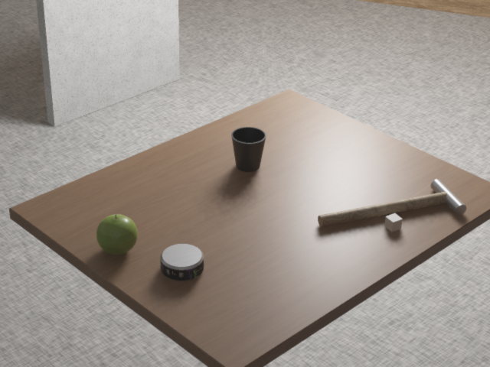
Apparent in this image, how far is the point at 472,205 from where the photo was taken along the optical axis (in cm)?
216.8

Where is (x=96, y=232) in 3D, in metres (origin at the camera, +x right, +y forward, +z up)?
(-0.295, 1.966, -0.097)

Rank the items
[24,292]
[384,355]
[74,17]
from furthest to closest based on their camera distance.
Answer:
1. [74,17]
2. [24,292]
3. [384,355]

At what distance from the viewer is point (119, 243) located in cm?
194.2

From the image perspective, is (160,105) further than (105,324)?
Yes

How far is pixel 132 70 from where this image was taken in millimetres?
3979

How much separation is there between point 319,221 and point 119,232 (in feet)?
1.403

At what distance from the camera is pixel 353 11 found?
192.24 inches

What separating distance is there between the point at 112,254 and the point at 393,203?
2.002ft

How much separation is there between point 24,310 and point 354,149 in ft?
3.697

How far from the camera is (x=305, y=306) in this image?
185.7cm

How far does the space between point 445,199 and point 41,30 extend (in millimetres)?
1976

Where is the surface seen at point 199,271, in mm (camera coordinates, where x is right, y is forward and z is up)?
(-89, 1919, -170)

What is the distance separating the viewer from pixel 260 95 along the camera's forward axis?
13.372 feet

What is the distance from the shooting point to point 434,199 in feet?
7.044

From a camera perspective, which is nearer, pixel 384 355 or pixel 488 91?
pixel 384 355

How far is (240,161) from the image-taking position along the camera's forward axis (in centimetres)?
225.5
